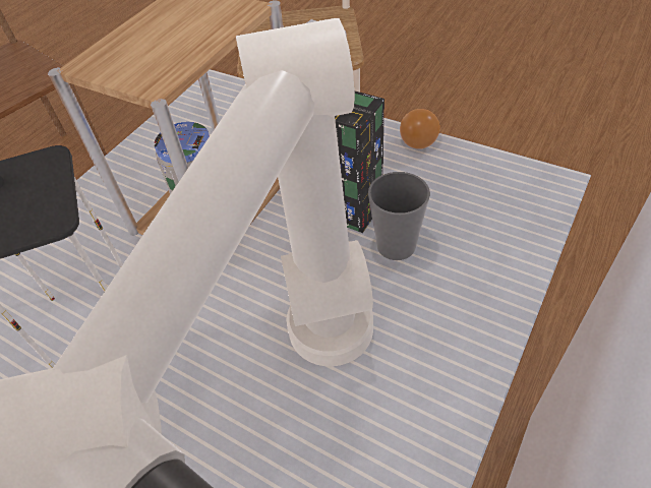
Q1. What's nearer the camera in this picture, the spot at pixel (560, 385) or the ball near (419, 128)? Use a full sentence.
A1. Checking the spot at pixel (560, 385) against the ball near (419, 128), the one with less depth is the ball near (419, 128).

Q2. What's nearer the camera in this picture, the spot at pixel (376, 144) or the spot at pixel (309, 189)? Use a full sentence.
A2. Checking the spot at pixel (376, 144) against the spot at pixel (309, 189), the one with less depth is the spot at pixel (309, 189).

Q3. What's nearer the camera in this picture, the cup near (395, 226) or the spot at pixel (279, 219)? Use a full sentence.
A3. Checking the cup near (395, 226) against the spot at pixel (279, 219), the one with less depth is the cup near (395, 226).

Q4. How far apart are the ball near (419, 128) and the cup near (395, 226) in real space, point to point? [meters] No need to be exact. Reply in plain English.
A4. Straight-line distance, the ball near (419, 128) to the cup near (395, 226): 0.25 metres.

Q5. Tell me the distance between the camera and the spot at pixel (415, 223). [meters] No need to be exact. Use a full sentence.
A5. Along the camera's viewing axis, the spot at pixel (415, 223) is 0.73 metres out.

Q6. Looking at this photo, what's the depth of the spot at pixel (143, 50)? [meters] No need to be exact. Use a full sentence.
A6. The spot at pixel (143, 50) has a depth from the camera of 0.67 metres.

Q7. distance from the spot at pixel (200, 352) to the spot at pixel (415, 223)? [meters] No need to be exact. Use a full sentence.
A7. A string stretched from the spot at pixel (200, 352) to the spot at pixel (415, 223) would measure 0.33 metres.

